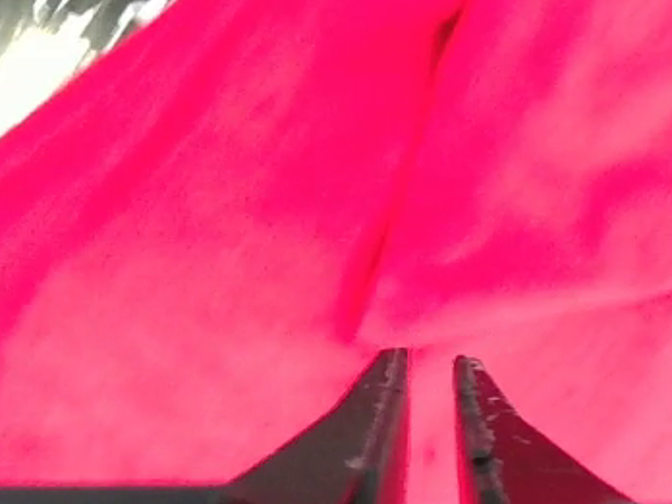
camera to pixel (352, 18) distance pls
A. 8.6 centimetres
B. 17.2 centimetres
B.

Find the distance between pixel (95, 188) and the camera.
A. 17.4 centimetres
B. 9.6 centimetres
A.

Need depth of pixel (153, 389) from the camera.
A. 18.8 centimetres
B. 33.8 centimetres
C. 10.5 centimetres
A.

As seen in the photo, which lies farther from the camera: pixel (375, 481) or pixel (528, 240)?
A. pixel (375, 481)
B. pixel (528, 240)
B.

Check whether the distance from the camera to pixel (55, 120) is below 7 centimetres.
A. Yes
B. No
B.

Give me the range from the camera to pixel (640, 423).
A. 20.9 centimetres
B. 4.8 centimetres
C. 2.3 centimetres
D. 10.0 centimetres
A.

